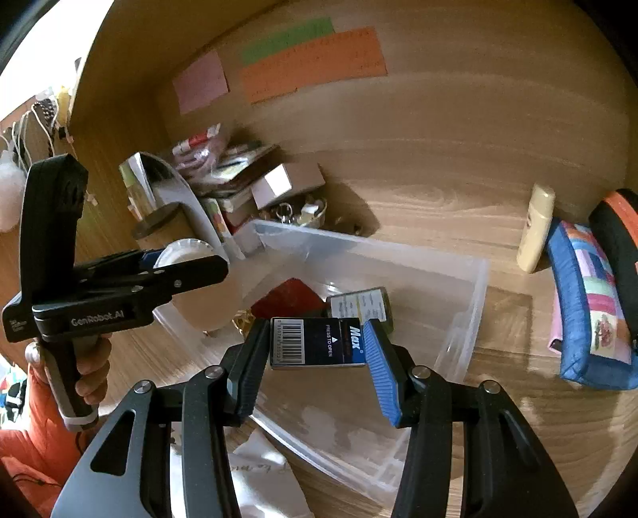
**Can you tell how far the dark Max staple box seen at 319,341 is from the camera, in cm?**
11.6 cm.

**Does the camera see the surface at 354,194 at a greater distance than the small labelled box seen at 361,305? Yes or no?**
Yes.

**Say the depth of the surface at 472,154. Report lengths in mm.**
212 mm.

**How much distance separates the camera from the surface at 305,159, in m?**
0.330 m.

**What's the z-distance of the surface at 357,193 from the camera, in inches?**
12.8 in.

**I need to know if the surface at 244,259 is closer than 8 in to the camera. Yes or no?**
No.

